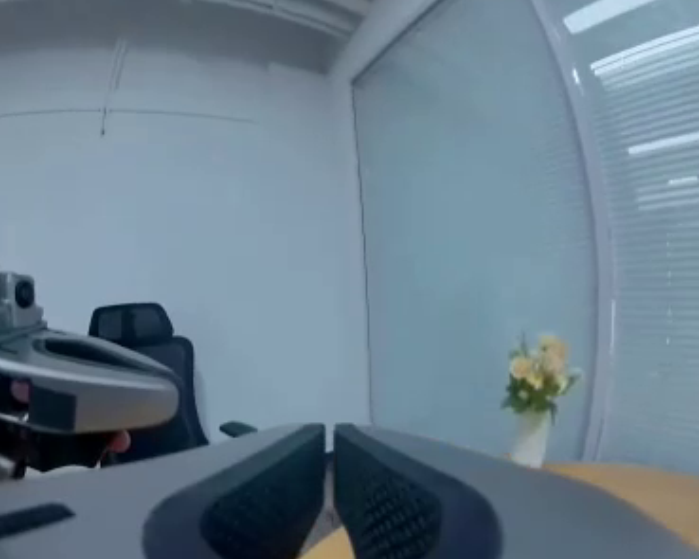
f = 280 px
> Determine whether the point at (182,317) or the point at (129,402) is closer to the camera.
point at (129,402)
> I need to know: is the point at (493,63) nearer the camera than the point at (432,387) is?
Yes
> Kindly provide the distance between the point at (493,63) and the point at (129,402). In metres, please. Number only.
1.215
